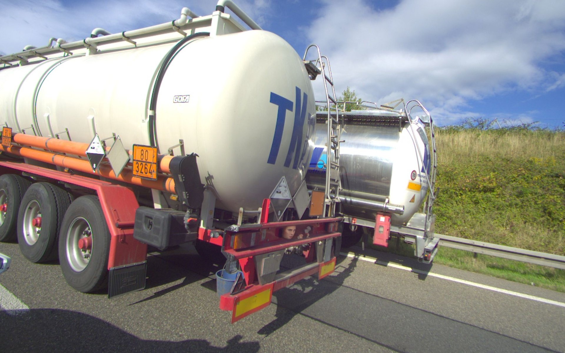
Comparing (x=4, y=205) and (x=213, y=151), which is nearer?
(x=213, y=151)

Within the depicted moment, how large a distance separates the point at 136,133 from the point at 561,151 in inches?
778

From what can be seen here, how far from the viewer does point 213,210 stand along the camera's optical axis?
299cm

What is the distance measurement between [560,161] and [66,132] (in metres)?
19.2

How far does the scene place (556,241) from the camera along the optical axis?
32.0ft

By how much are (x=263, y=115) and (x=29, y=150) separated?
4103 mm

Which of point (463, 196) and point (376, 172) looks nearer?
point (376, 172)

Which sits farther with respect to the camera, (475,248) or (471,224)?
(471,224)

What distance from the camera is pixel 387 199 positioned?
19.0ft

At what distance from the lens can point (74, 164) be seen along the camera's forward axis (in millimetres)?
3685

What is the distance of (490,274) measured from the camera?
292 inches

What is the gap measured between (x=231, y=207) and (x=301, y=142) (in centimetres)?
105

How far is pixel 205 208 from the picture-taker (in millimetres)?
2807

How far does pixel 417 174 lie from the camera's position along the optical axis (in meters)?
5.77

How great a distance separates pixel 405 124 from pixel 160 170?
16.4ft

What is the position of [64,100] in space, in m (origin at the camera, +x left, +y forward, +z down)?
(3.07, 4.07, -1.14)

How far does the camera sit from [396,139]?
575 centimetres

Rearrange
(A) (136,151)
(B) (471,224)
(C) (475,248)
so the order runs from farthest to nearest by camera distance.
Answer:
1. (B) (471,224)
2. (C) (475,248)
3. (A) (136,151)

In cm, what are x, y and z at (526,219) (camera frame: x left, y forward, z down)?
(-912, 1091, 125)

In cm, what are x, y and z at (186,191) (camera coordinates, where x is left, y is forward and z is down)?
(85, 254, 6)

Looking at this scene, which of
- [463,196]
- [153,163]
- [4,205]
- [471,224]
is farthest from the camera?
[463,196]

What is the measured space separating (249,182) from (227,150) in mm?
417

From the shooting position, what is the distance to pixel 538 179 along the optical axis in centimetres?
1154
